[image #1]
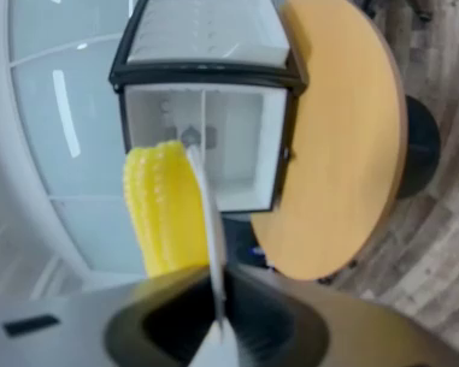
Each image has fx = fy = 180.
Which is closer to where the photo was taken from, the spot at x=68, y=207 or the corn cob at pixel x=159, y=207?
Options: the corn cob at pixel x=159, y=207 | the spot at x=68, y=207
the corn cob at pixel x=159, y=207
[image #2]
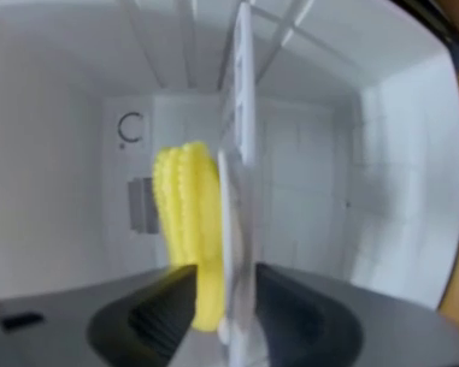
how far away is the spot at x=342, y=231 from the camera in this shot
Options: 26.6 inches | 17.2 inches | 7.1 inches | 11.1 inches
11.1 inches
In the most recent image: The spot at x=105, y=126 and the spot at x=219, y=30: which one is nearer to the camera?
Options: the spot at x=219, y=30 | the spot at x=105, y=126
the spot at x=219, y=30
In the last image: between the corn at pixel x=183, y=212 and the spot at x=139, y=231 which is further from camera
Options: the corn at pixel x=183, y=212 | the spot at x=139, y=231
the spot at x=139, y=231
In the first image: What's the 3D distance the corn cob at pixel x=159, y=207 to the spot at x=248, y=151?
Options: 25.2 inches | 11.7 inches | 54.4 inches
25.2 inches
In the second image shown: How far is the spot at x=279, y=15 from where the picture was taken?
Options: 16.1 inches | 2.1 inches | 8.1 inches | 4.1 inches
4.1 inches
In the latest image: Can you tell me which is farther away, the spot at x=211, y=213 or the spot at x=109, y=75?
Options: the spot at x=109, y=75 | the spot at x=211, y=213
the spot at x=109, y=75
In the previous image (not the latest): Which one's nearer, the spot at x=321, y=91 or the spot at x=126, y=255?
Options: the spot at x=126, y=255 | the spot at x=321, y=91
the spot at x=321, y=91
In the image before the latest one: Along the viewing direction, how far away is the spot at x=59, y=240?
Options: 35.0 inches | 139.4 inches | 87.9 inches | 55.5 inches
55.5 inches
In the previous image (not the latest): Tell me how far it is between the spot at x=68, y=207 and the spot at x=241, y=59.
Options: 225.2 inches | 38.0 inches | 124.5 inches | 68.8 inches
68.8 inches
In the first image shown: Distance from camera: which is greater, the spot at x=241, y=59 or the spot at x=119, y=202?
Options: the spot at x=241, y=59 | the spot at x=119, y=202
the spot at x=119, y=202
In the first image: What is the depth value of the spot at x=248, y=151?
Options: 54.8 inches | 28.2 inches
28.2 inches
